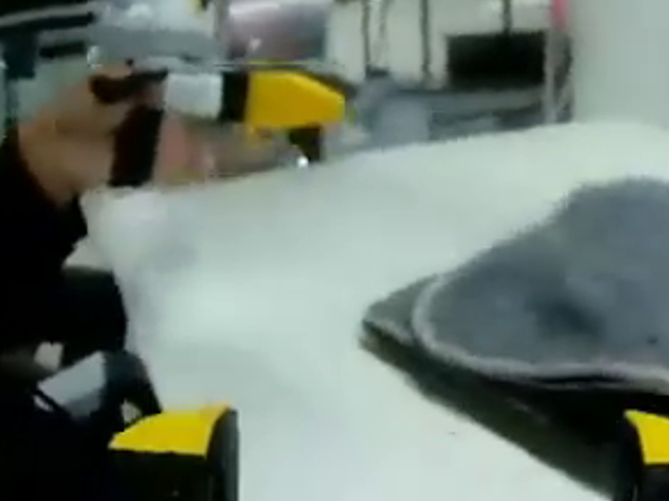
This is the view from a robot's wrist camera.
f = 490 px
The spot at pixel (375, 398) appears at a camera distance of 20 cm.
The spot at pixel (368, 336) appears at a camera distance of 26 cm.
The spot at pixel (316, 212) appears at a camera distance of 49 cm.
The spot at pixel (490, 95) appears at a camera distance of 258 cm.
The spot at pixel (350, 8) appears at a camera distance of 524 cm.
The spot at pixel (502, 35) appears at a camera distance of 350 cm.
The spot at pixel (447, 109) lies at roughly 241 cm from the camera.
